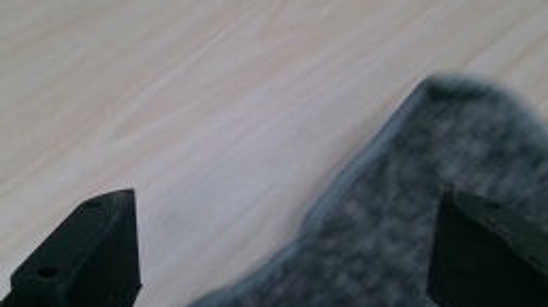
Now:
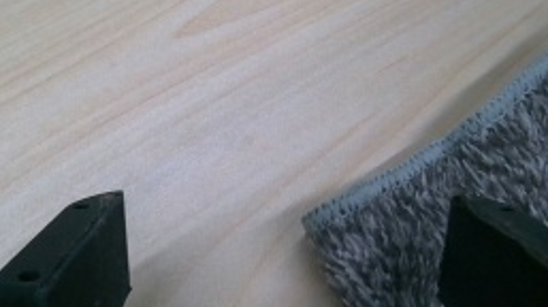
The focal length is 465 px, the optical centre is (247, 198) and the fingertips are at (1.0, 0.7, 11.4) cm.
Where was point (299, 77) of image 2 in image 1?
[210, 162]
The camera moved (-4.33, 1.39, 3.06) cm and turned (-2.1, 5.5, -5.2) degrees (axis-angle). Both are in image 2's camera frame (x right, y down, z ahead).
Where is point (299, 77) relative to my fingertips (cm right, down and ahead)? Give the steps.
Match in image 1: (210, 162)
Lens distortion: small
With the camera's turn undone = (210, 162) rotated by (2.1, -5.5, 5.2) degrees = (169, 139)
Parallax in x = 169 - 299 = -130 px
Pixels from centre = 169 - 247 = -78 px
Depth = (focal length × move right - pixels from centre × move ahead) / parallax = (465 × (-4.33) - (-78) × 3.06) / (-130) = (-2013.45 - (-238.68)) / (-130) = -1774.77 / (-130) = 13.7 cm
Right of the camera = (x - centre x) × depth / focal length = (299 - 247) × 13.7 / 465 = 1.5 cm
Down from the camera = (y - centre y) × depth / focal length = (77 - 198) × 13.7 / 465 = -3.6 cm
From the fingertips = (right, down, depth) - fingertips = (1.5, -3.6, 13.7) - (1.0, 0.7, 11.4) = (0.5, -4.3, 2.3) cm
Between the fingers? no
